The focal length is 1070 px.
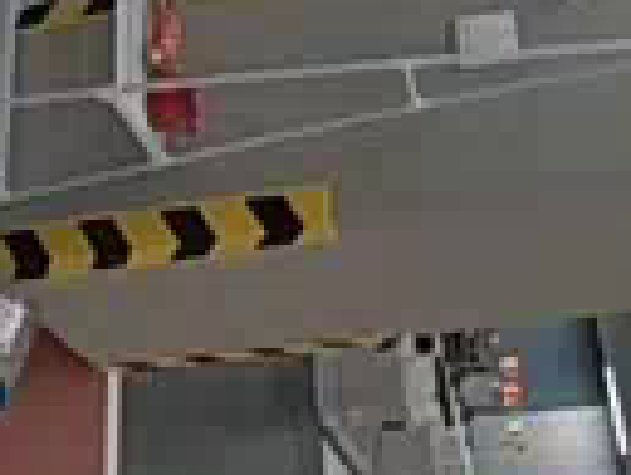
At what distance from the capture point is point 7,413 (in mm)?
2458

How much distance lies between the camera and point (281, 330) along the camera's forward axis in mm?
2792

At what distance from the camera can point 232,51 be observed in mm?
2402

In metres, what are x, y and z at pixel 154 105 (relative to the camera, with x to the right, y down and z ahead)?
(-0.337, -0.272, 2.158)

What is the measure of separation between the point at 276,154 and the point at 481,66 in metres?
0.463

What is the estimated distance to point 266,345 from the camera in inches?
112.78

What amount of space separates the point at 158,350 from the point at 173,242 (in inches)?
27.00

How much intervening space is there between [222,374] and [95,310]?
2.003 metres

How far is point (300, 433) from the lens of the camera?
6.138 m

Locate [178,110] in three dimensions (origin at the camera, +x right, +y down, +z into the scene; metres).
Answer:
(-0.291, -0.266, 2.192)

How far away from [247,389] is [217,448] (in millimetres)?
703

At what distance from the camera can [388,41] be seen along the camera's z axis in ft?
7.645

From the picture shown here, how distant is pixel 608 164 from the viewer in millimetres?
2124

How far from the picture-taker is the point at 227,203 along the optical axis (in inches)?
88.56

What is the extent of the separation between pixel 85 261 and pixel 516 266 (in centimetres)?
97.6

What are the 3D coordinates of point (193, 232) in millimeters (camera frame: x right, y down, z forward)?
(-268, -11, 2263)

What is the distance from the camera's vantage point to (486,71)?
225.6 cm
